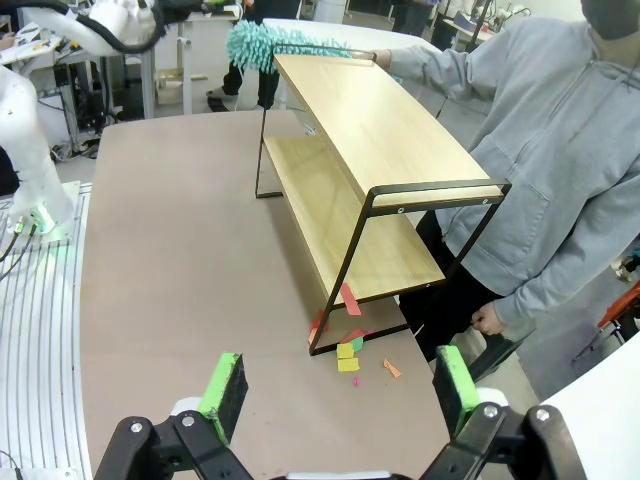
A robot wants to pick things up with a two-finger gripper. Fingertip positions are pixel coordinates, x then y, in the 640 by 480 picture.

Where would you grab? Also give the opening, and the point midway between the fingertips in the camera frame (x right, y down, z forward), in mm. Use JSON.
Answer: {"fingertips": [[430, 180], [445, 198]], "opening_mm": 29, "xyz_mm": [132, -65, 380]}

